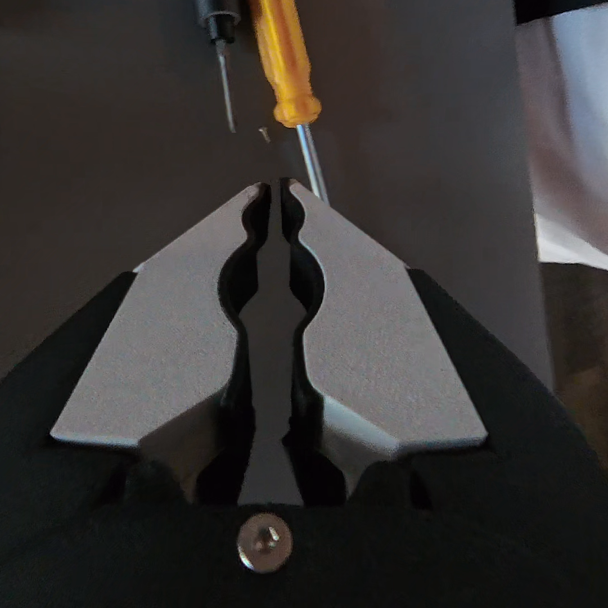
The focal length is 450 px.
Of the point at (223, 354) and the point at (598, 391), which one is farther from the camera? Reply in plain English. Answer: The point at (598, 391) is farther.
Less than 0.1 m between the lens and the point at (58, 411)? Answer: yes
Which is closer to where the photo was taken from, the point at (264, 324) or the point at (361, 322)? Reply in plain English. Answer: It looks like the point at (361, 322) is nearer.
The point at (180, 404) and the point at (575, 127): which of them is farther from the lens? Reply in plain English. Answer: The point at (575, 127), it's more distant.
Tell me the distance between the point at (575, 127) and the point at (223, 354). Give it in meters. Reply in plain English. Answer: Approximately 0.245 m.
